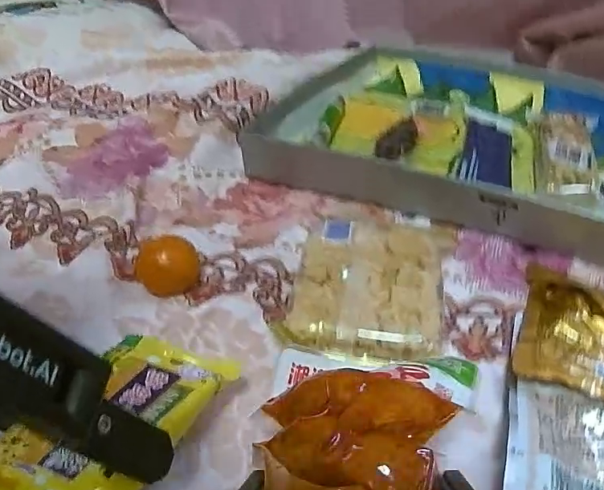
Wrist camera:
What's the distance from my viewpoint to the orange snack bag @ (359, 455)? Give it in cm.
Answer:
Looks like 13.2 cm.
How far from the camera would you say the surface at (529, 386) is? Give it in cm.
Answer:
25.5 cm from the camera.
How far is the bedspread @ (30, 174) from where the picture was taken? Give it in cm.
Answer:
That's 42.4 cm.
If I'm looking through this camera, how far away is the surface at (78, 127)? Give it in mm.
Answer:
Its depth is about 467 mm.
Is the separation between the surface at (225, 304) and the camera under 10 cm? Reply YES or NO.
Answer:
NO
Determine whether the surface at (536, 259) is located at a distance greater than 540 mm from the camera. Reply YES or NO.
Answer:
NO
